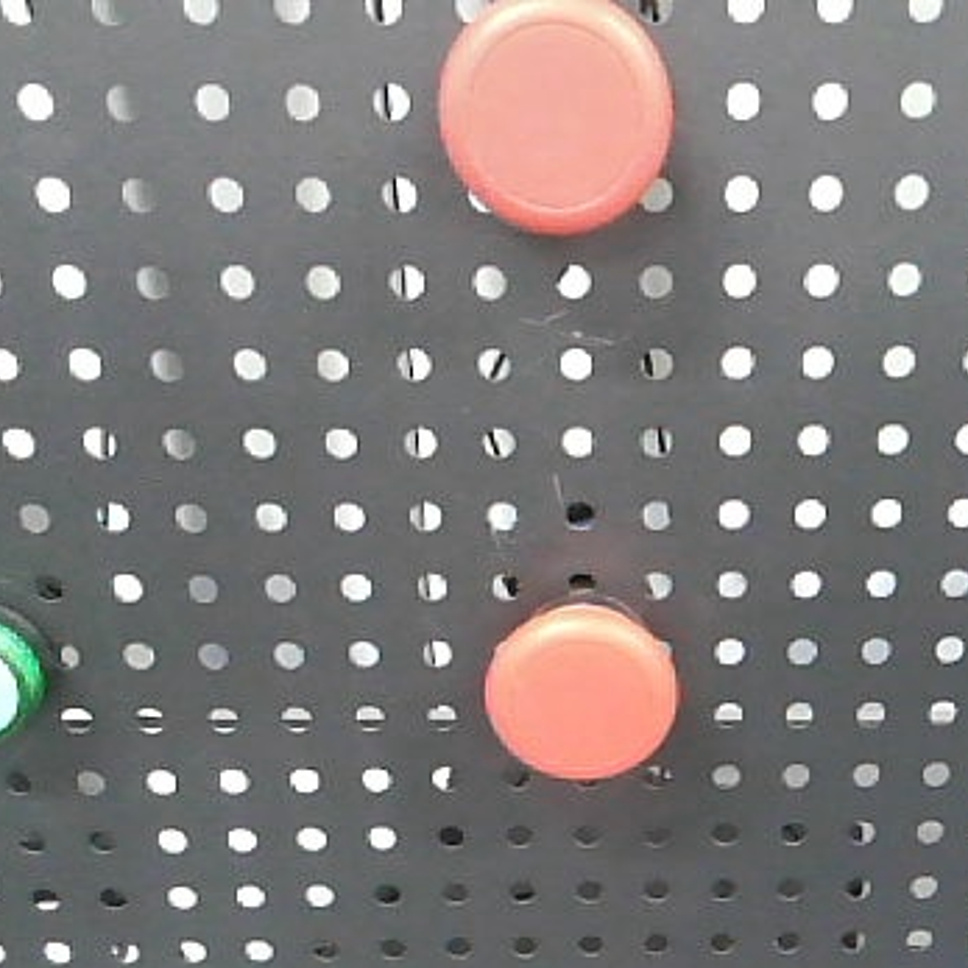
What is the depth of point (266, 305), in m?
0.262
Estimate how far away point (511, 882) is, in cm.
32.1
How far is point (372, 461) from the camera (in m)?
0.275
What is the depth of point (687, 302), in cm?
26.3
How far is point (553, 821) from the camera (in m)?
0.315
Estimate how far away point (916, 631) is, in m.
0.293
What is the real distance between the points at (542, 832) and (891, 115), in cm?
16.8
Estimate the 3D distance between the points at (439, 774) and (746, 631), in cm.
7.6
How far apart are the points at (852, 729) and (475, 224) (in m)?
0.132
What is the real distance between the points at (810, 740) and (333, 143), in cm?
15.5
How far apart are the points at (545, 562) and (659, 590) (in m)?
0.025
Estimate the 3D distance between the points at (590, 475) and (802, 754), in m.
0.079
